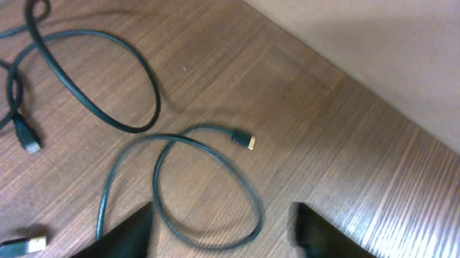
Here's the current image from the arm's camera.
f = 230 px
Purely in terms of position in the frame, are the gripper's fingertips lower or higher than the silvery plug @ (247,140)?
lower
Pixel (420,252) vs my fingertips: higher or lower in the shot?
lower
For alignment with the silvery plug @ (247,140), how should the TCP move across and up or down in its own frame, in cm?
right 2.2 centimetres and down 5.6 centimetres
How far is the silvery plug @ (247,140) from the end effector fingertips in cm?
18.2 centimetres
